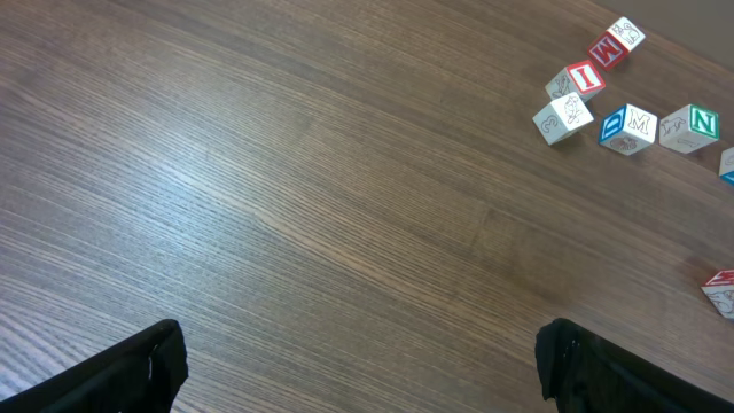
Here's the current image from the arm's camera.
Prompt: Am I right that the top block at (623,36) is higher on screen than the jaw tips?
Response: Yes.

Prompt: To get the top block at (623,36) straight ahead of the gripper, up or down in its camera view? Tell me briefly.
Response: Direction: up.

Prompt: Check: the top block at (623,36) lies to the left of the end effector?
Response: No

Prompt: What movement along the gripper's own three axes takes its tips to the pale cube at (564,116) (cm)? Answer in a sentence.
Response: Go 16.6 cm right, 0.4 cm up and 24.5 cm forward.

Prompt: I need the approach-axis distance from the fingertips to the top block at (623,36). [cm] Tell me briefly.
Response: Around 31.6 cm forward.

